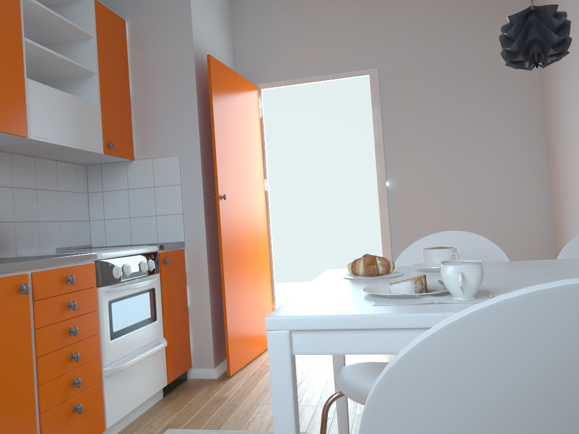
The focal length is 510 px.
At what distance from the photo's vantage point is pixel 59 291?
6.59 ft

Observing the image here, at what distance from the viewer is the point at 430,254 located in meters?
1.45

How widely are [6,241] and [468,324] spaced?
2.72m

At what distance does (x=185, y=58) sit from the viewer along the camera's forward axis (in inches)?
127

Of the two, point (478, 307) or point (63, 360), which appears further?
point (63, 360)

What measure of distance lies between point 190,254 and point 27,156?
110 centimetres

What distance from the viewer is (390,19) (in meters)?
3.87

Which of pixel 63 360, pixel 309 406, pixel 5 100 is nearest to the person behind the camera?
pixel 63 360

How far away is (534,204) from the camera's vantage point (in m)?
3.67

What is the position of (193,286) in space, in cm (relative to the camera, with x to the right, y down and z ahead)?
(-61, 44, 323)

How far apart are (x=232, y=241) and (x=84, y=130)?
3.70 ft

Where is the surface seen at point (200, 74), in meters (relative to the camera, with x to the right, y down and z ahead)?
(-0.58, -0.93, 3.30)

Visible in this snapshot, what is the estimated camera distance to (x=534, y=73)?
3.67 metres

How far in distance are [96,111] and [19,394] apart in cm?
170

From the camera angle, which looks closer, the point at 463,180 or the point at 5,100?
the point at 5,100

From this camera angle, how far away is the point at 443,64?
3.80 m

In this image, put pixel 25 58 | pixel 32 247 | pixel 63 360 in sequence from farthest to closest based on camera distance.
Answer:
pixel 32 247, pixel 25 58, pixel 63 360

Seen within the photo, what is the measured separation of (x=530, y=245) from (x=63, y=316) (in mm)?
3100

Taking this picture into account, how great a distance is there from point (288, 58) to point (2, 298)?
9.66ft

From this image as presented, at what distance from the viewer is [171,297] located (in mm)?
2991

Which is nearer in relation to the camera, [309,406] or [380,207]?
[309,406]

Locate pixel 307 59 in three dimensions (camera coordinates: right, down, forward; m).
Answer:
(0.14, -1.23, 4.00)

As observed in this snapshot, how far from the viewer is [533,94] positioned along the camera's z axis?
3.67m
